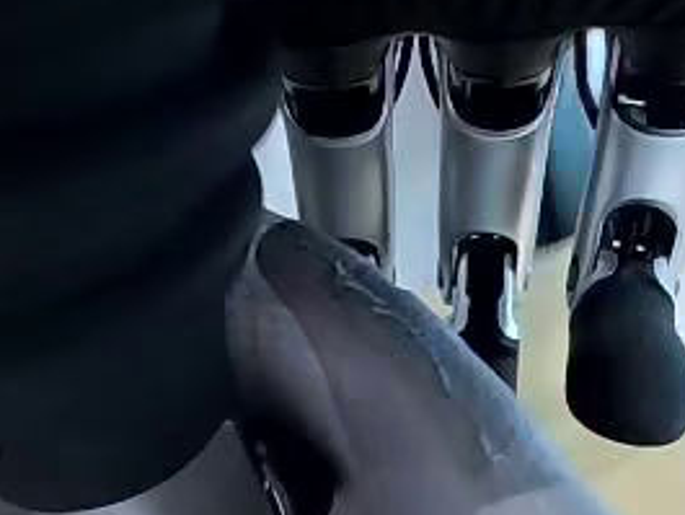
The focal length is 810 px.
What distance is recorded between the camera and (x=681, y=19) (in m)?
0.087

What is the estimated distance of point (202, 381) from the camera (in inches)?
3.19

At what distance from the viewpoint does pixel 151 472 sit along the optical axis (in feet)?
0.278

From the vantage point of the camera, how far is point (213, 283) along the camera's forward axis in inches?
2.94

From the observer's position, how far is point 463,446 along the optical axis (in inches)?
3.91

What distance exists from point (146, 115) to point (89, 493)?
0.141 ft

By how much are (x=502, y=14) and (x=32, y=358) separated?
53 mm

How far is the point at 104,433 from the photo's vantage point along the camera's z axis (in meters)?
0.079

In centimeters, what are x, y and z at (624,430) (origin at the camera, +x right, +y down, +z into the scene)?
(4.2, 2.5, 11.5)

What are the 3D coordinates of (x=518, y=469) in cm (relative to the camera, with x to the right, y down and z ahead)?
(2.2, 2.7, 10.0)

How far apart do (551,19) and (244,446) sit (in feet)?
0.182

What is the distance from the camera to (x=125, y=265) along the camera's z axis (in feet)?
0.217

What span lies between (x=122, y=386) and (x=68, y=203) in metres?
0.021

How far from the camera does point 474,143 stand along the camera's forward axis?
0.126m

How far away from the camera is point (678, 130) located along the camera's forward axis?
0.376ft

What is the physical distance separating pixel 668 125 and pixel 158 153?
0.079 m

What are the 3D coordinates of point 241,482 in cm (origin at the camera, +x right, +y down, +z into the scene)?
(-1.2, 2.6, 9.5)
